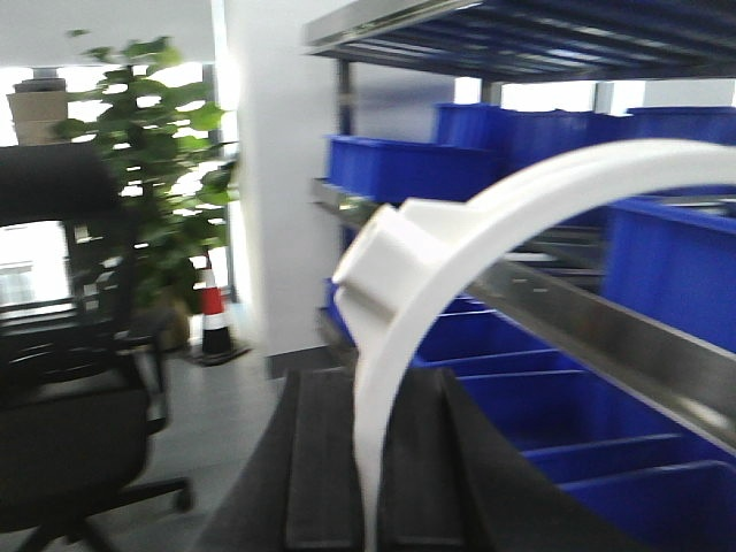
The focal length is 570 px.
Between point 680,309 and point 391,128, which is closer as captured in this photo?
point 680,309

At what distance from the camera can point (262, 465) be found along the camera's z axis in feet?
0.280

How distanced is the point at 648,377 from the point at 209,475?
1.878 meters

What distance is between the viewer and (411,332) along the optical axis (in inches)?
3.64

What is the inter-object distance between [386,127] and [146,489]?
69.01 inches

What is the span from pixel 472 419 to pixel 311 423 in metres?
0.026

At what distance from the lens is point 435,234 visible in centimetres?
9.5

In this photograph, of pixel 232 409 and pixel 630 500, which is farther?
pixel 232 409

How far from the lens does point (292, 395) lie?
10.1 centimetres

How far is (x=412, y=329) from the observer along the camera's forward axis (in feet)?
0.303

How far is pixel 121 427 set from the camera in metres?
1.367

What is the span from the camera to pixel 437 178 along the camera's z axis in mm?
1972

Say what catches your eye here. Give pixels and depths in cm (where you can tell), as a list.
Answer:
- plant [151, 151]
- white curved PVC pipe [506, 201]: 9.4 cm

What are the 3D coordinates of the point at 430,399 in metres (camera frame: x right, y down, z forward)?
(0.011, 0.025, 0.099)

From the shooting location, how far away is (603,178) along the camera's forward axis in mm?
93

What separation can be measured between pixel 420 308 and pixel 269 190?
2346mm

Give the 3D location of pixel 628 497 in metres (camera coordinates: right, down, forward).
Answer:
(0.463, 0.423, 1.021)
